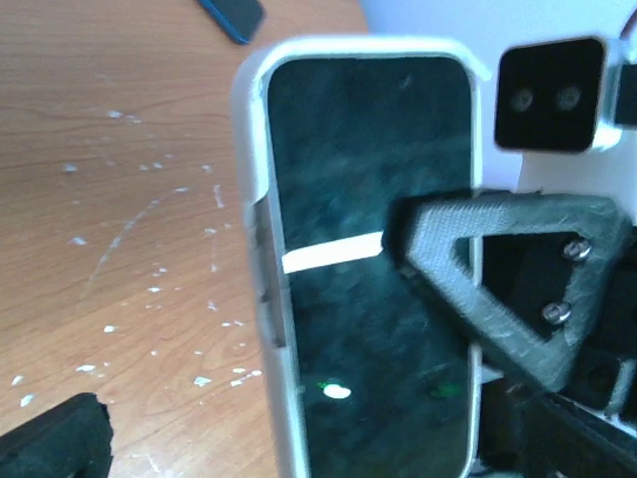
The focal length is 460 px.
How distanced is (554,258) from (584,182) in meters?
0.052

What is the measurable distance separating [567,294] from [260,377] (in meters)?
0.260

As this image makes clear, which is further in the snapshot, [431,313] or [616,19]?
[616,19]

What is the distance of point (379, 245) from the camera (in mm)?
121

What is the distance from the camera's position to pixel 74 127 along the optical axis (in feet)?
0.941

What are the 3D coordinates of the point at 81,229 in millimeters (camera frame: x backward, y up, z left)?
(-274, 6, 144)

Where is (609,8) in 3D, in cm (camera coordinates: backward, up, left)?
(-58.1, 28.6, -36.2)

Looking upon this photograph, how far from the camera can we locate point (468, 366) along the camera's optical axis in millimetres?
149

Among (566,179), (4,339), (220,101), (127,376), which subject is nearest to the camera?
(566,179)

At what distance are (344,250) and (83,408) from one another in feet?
0.217

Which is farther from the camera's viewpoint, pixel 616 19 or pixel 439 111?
pixel 616 19

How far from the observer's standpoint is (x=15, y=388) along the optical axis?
225mm

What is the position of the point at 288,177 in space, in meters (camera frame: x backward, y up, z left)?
(-0.103, 0.014, 0.007)

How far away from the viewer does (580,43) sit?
166 mm

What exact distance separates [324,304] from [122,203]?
231 mm

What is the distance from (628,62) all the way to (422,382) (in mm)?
132

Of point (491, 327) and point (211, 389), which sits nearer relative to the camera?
point (491, 327)

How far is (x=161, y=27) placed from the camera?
0.367 m

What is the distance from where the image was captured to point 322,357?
115mm

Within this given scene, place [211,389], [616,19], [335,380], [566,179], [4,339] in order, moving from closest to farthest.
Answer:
[335,380], [566,179], [4,339], [211,389], [616,19]

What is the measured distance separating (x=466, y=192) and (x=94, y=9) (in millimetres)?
313

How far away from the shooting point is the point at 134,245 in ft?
0.979

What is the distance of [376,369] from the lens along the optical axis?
12.6 cm
